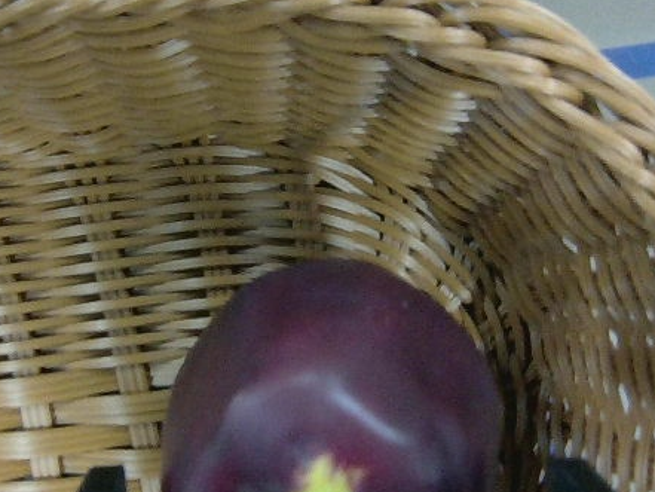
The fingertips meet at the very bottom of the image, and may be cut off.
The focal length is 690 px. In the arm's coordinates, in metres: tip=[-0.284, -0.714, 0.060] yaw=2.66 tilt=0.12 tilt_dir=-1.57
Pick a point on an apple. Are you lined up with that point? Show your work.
Apple: at (333, 422)
Going straight down, the gripper lands at: (333, 477)
Error right in the image ≈ 0.001 m
Error up in the image ≈ 0.018 m
Image right, in the arm's axes = (cos(yaw), sin(yaw)) = (cos(2.66), sin(2.66)) = (-0.886, 0.463)
Image up, in the arm's axes = (-sin(yaw), cos(yaw)) = (-0.463, -0.886)
Move = error right × image right + error up × image up = 0.001 × (-0.886, 0.463) + 0.018 × (-0.463, -0.886) = (-0.009, -0.015) m
Target = tip + move = (-0.284, -0.714) + (-0.009, -0.015) = (-0.293, -0.729) m
Length of the move = √((-0.009)² + (-0.015)²) = 0.017 m
Lined up (within 0.02 m)? 0.017 < 0.02, so yes
